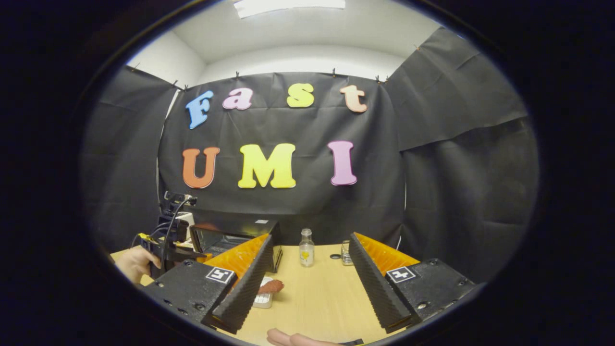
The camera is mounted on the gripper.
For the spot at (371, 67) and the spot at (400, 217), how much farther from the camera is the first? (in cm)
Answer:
About 57 cm further away.
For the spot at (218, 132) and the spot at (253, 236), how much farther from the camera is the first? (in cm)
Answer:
About 42 cm further away.
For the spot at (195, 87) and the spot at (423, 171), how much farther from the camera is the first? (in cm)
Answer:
About 14 cm further away.
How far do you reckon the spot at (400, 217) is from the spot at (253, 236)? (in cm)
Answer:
My estimate is 90 cm.
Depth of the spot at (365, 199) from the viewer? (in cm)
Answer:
89 cm or so.
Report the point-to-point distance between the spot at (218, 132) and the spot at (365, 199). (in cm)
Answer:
I get 108 cm.
